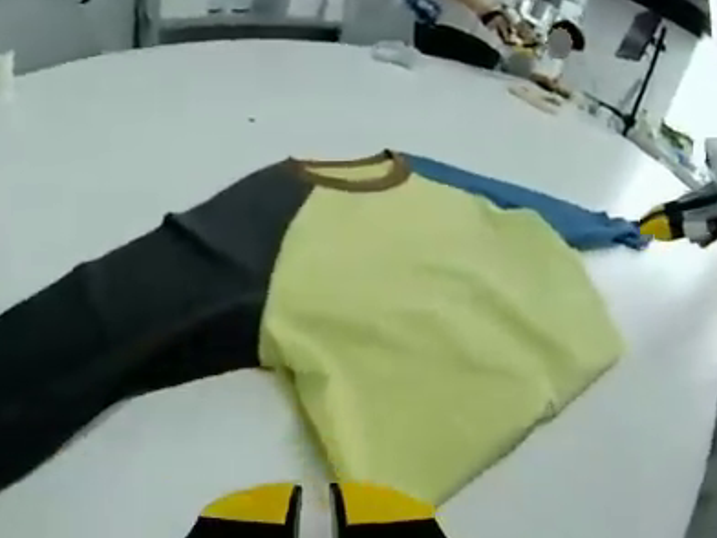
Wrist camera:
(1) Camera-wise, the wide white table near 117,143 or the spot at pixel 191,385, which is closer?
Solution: The spot at pixel 191,385, by the look of it.
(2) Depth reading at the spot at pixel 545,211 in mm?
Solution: It's roughly 434 millimeters from the lens.
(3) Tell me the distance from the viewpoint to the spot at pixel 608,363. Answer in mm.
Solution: Roughly 261 millimeters.
